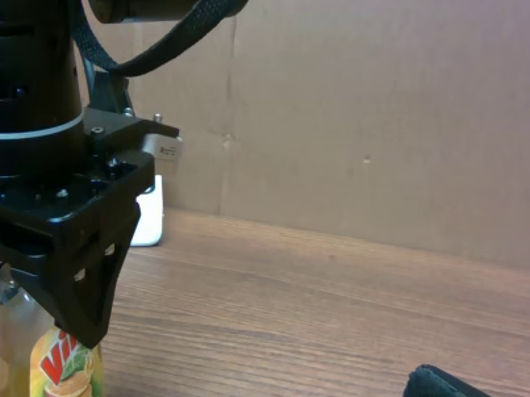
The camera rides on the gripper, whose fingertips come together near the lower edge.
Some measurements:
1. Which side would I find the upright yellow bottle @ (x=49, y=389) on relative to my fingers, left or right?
Left
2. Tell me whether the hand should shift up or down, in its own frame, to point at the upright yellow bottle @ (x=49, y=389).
Down
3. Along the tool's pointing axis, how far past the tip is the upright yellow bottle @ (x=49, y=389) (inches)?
Approx. 3.6 inches
